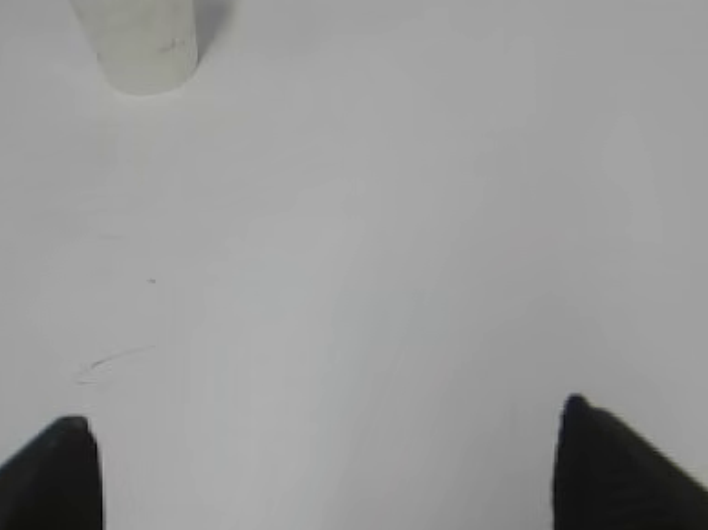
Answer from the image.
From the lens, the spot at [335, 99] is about 466 mm away.
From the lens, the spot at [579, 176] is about 433 mm away.
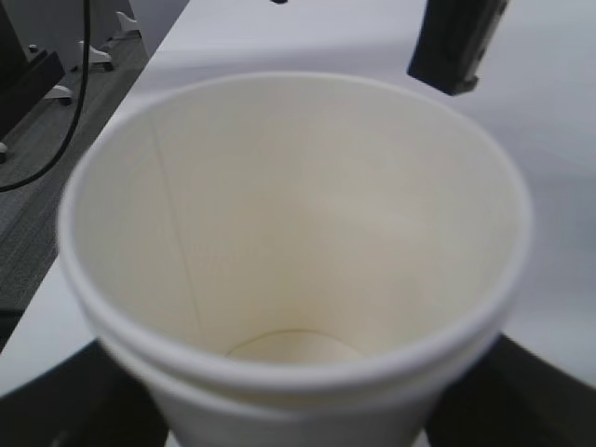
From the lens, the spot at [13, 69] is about 391 mm away.
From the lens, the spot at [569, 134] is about 294 mm away.
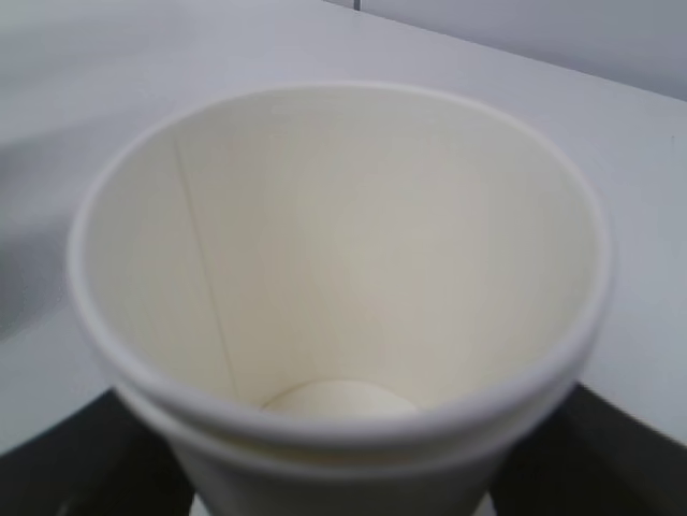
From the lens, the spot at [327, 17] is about 450 mm away.
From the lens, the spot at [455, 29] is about 403 mm away.
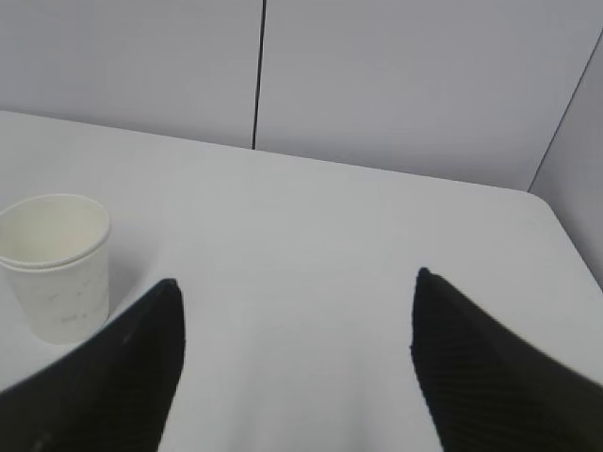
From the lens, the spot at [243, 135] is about 594 mm away.
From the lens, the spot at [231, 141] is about 600 mm away.
